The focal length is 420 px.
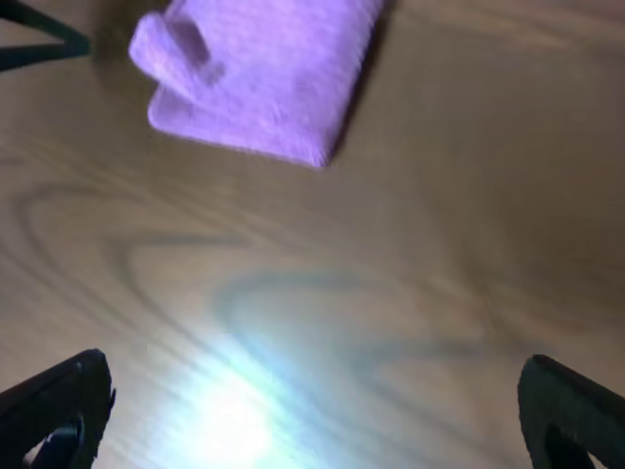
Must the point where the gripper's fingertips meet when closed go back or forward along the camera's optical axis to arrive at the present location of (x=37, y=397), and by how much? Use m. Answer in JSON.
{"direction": "back", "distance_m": 0.023}

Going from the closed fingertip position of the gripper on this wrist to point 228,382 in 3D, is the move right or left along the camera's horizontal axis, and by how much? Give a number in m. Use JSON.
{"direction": "left", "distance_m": 0.053}

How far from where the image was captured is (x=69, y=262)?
1.056 ft

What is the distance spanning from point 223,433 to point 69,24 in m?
0.37

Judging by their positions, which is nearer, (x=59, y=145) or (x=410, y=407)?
(x=410, y=407)

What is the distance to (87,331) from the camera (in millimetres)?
305

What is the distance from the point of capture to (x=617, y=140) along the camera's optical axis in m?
0.24

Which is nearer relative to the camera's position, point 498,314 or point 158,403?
point 498,314

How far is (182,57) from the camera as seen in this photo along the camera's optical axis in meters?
0.28

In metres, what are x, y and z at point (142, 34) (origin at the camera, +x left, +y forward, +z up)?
(0.111, 0.274, 0.131)

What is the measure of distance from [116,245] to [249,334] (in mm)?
126

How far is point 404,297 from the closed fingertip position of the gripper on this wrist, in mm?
168

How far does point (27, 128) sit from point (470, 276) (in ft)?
1.24

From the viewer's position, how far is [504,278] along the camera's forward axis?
0.791ft

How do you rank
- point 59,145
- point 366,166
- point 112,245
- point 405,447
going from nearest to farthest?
1. point 405,447
2. point 366,166
3. point 112,245
4. point 59,145

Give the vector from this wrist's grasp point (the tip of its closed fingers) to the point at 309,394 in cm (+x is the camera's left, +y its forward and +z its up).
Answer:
(0.1, 16.1, -6.2)

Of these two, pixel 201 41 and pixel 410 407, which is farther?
pixel 201 41

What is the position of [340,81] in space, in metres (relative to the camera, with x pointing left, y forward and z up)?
(-0.018, 0.273, 0.099)

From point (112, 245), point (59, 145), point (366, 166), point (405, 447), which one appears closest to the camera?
point (405, 447)

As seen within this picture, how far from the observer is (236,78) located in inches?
10.98

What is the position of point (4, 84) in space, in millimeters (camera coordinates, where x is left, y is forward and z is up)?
(282, 381, 138)

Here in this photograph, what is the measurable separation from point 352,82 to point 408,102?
39mm

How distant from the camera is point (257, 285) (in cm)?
27.8

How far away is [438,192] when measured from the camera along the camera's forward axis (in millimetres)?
261

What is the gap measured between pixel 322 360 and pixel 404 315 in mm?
57

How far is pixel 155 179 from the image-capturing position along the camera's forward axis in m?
0.32

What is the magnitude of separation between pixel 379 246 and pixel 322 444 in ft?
0.40
